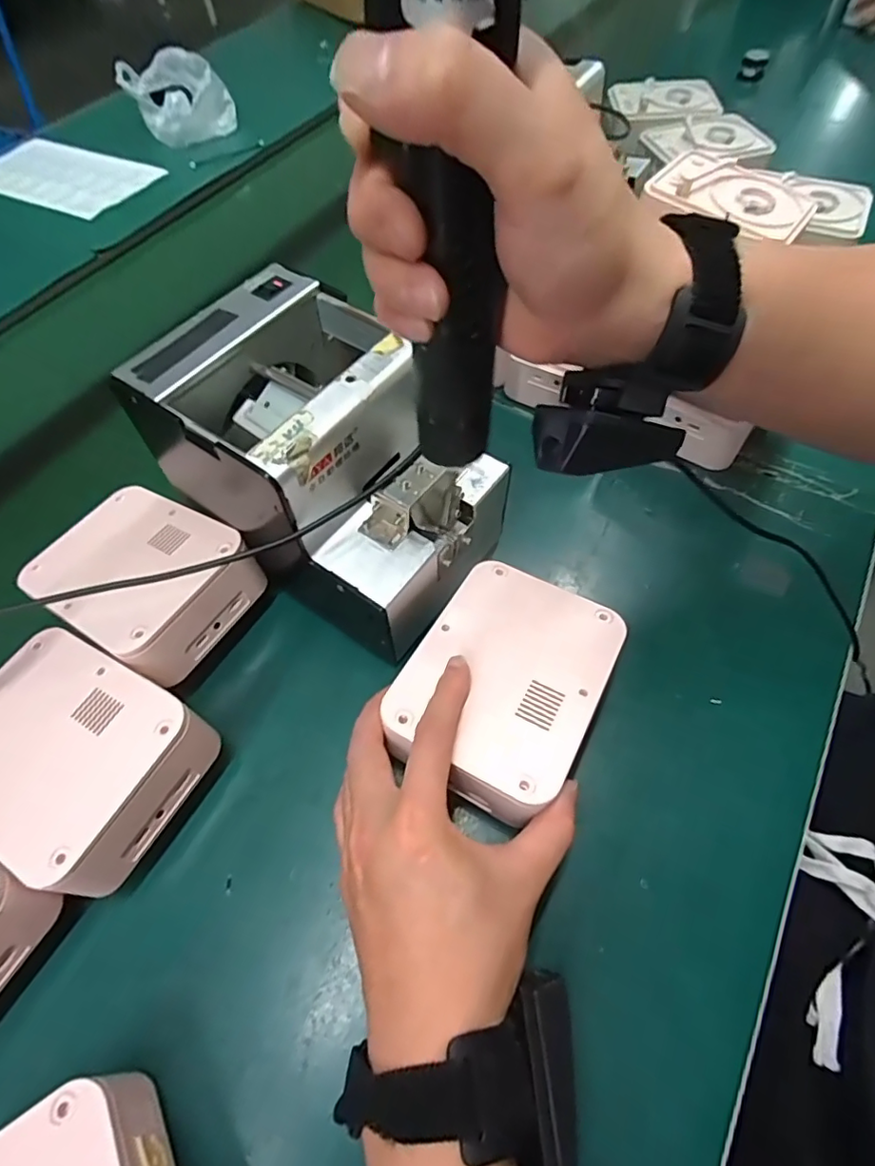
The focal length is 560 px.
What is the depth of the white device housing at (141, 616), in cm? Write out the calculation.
Endpoints: (72, 526), (223, 638)
True size ≈ 12.0 cm
Apparent size = sqrt((223 - 72)^2 + (638 - 526)^2) = 188 px
Distance from the camera = focal length * true size / apparent size = 560 * 12.0 / 188 = 35.7 cm
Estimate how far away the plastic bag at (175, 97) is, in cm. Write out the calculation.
Endpoints: (159, 50), (220, 138)
True size ≈ 16.4 cm
Apparent size = sqrt((220 - 159)^2 + (138 - 50)^2) = 107 px
Distance from the camera = focal length * true size / apparent size = 560 * 16.4 / 107 = 85.8 cm
